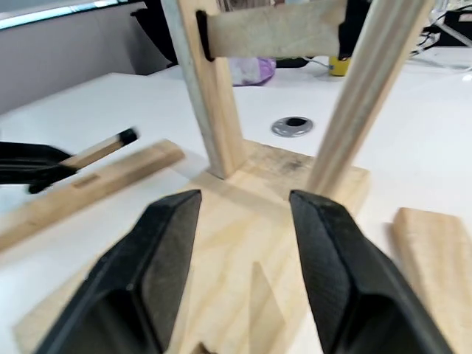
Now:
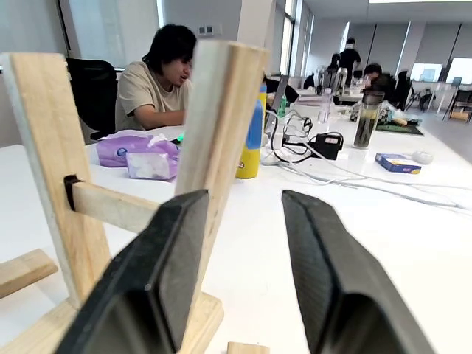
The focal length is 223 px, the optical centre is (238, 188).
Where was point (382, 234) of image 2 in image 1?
out of view
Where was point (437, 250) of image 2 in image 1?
out of view
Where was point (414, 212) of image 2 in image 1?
out of view
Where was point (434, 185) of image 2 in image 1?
out of view
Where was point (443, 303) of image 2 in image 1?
out of view
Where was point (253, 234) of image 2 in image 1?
[380, 123]
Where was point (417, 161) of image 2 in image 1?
out of view
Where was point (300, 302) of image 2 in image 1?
on the gripper
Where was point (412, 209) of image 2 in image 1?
out of view
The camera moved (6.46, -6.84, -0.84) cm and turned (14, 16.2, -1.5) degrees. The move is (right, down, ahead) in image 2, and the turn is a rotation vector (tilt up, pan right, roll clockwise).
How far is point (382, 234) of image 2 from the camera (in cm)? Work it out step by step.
Same point in image 1: out of view, so can't triangulate
Estimated depth: about 33.0 cm
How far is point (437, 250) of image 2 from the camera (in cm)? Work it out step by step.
Same point in image 1: out of view, so can't triangulate
Estimated depth: about 30.2 cm
